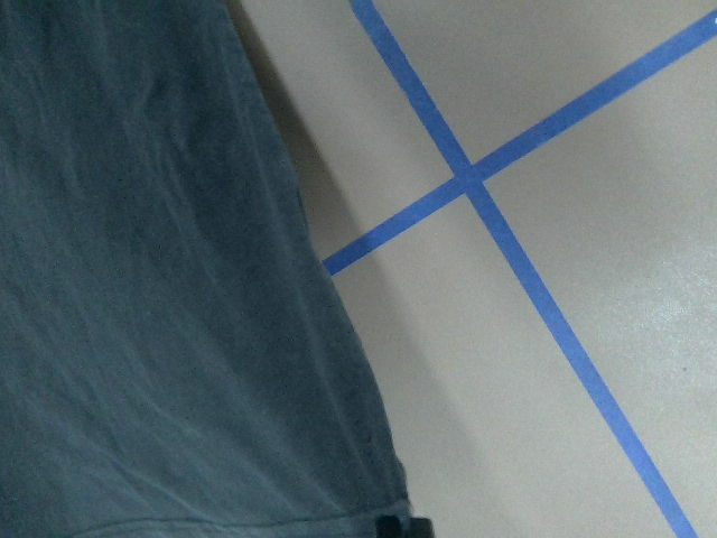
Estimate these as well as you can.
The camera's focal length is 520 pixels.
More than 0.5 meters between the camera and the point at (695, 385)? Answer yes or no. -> No
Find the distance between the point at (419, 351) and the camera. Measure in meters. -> Approximately 0.291 meters
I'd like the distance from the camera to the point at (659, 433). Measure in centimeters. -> Approximately 27.6 centimeters
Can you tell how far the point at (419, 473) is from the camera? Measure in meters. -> Approximately 0.311 meters
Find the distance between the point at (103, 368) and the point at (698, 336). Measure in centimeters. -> Approximately 31.0 centimeters
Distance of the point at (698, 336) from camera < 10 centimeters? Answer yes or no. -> No
